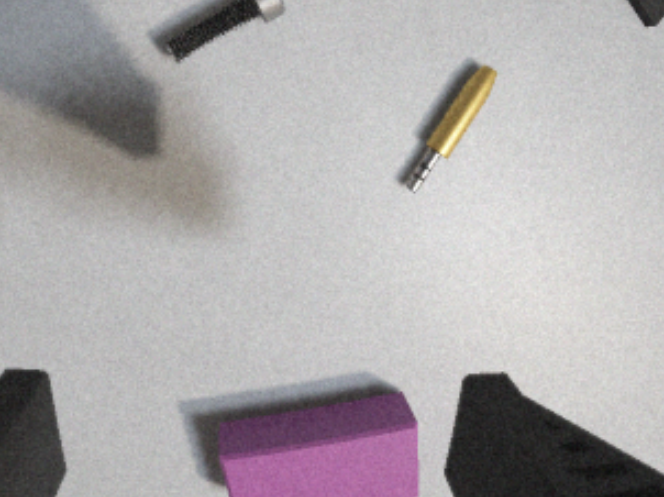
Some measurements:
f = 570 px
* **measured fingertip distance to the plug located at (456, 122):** 10.9 centimeters.
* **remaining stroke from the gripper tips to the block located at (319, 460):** 6.8 centimeters.
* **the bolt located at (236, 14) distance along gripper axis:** 7.9 centimeters.
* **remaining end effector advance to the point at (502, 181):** 9.1 centimeters.
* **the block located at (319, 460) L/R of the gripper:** Right.
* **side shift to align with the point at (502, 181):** Right: 7.6 centimeters.
